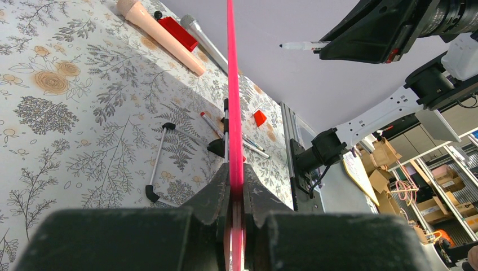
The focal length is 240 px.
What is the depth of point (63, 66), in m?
0.360
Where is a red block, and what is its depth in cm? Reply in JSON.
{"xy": [259, 117], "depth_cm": 70.0}
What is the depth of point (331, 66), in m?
0.856
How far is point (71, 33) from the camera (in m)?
0.407
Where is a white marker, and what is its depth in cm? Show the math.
Location: (306, 45)
Opposite edges: (279, 46), (325, 46)
Size in the image = 325 - 279 = 46 px
Actual size: about 5.8 cm
Distance from the camera = focal length * actual size / size in the image = 240 * 5.8 / 46 = 30.3 cm
